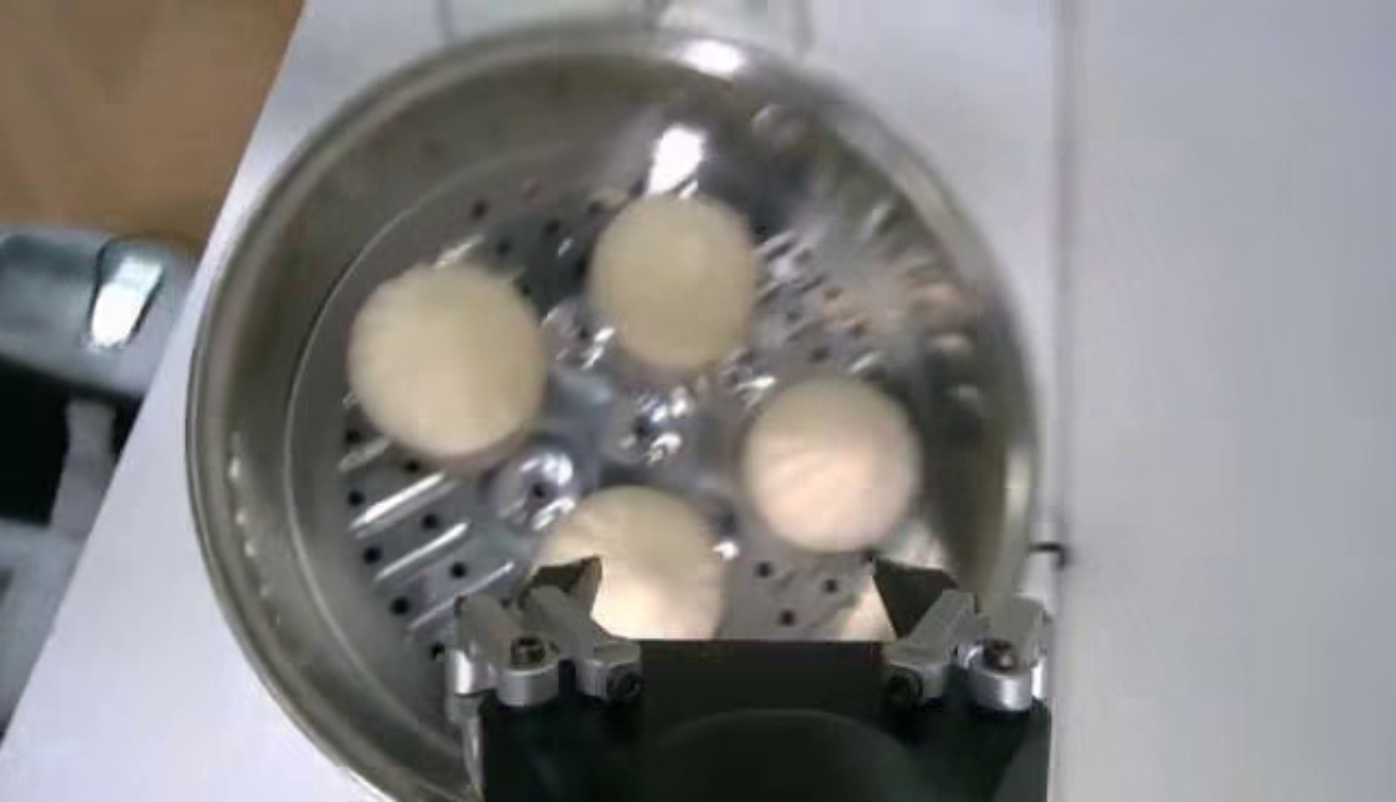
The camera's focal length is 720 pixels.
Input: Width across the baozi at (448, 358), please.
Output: 3.0 inches.
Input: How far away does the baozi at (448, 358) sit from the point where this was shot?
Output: 10.8 inches.
